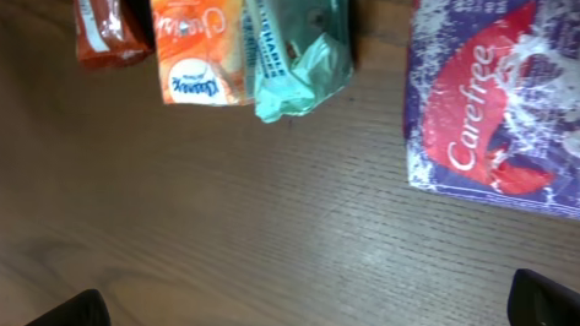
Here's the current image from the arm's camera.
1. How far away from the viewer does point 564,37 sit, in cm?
About 10.8 centimeters.
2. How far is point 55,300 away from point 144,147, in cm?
About 23.4 centimeters.
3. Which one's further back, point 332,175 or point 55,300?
Point 55,300.
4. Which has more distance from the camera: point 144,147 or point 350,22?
Point 144,147.
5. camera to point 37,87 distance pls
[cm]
About 30.6 centimeters.
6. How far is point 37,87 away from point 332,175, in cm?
About 24.2 centimeters.
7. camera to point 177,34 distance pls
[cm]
About 19.9 centimeters.
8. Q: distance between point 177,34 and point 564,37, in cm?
About 16.3 centimeters.
